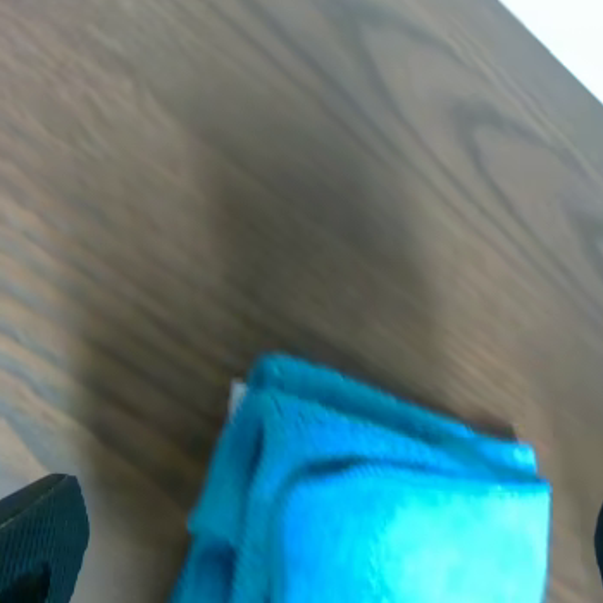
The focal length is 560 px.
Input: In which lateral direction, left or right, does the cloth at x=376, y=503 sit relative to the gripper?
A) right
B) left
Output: A
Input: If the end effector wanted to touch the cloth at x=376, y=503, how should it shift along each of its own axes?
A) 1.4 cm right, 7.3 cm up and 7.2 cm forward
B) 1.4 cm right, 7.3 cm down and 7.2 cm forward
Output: B
